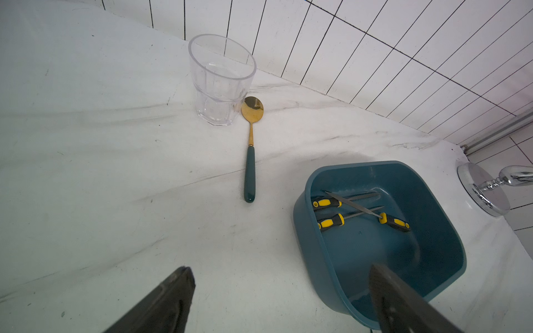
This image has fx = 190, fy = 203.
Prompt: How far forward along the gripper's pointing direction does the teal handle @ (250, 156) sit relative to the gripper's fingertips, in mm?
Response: 191 mm

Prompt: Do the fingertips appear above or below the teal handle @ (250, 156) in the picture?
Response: below

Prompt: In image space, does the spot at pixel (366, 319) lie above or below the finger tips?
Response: below

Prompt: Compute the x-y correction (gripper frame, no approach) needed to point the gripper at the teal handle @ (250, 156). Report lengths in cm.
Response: left 3.6 cm, down 2.3 cm

